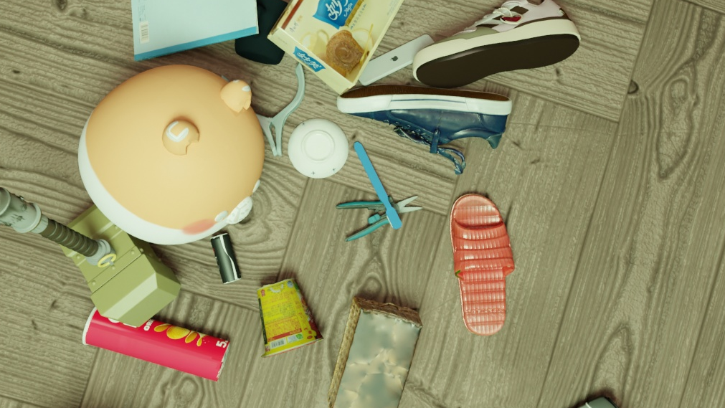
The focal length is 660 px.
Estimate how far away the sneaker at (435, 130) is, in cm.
110.9
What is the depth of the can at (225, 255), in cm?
110.2
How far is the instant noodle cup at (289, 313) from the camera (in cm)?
108.2
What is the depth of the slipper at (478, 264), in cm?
112.3
